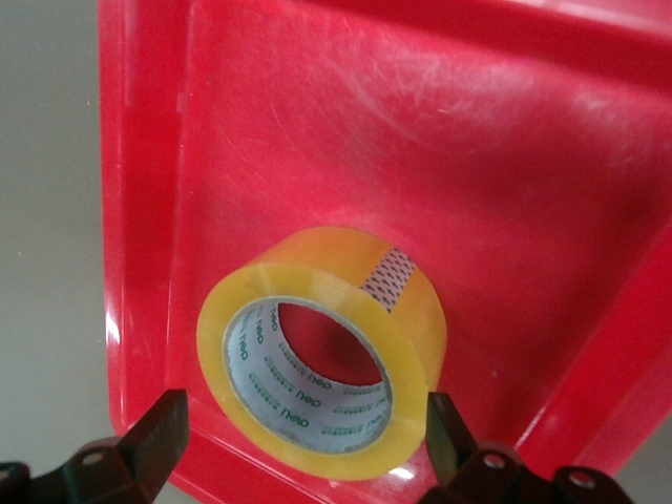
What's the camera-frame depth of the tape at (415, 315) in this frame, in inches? Roughly 6.5 in.
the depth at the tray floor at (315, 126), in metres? It's roughly 0.184 m from the lens.
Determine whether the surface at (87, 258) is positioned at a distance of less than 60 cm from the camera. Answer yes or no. yes
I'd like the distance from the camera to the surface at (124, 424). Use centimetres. Roughly 28.4 cm.
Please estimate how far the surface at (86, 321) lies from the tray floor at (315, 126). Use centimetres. ~24.3 cm
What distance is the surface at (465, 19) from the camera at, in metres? Its depth is about 0.140 m.
